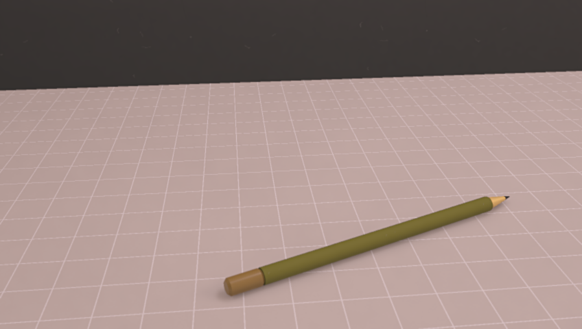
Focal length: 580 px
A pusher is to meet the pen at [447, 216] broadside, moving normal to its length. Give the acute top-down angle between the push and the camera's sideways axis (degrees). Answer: 62
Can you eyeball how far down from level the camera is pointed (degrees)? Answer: 26
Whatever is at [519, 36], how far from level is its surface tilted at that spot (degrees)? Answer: 90
